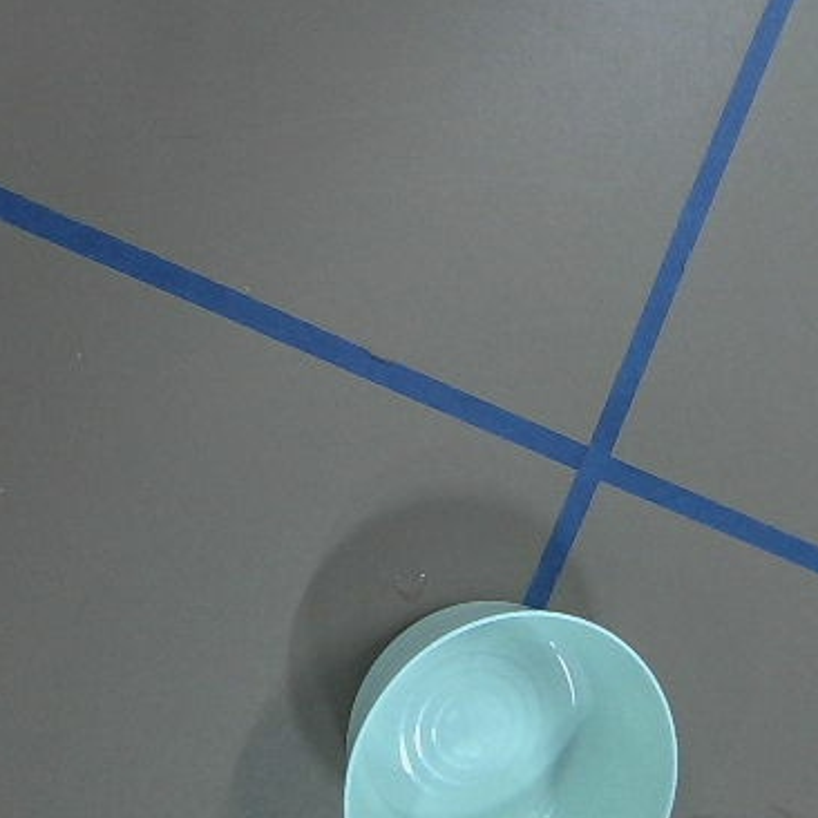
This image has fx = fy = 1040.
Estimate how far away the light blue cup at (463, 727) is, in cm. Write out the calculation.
Actual size: about 11.4 cm
Opposite edges: (349, 727), (671, 727)
Size in pixels = 671 - 349 = 322 px
Distance = focal length * actual size / size in pixels = 1040 * 11.4 / 322 = 36.8 cm
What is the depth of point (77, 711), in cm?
36.1
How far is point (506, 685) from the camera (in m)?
0.39
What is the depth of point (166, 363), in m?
0.36
